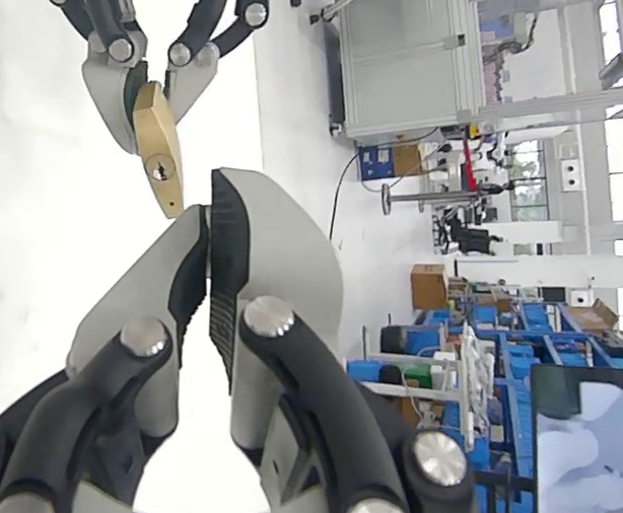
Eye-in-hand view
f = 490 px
(1) How far apart, point to point, are pixel x=318, y=38 and the brass padlock near x=158, y=153?
Solution: 10.4 feet
(2) What's the depth of the brass padlock near x=158, y=153 in this frame?
Solution: 0.6 feet
(3) What's farther from the viewpoint: pixel x=411, y=149 or pixel x=120, y=129?
Solution: Pixel x=411, y=149
(4) what depth is pixel x=497, y=209 at
Solution: 20.8 feet
(5) Distance of pixel x=79, y=24 relative to pixel x=408, y=159?
Solution: 11.9 feet
(6) depth from camera for pixel x=318, y=38
Solution: 9.9 feet
(7) between pixel x=315, y=139 and pixel x=408, y=159 which is further from camera
Solution: Pixel x=408, y=159
(8) Tell me the distance from the viewpoint to pixel x=79, y=24.
Solution: 0.5 feet
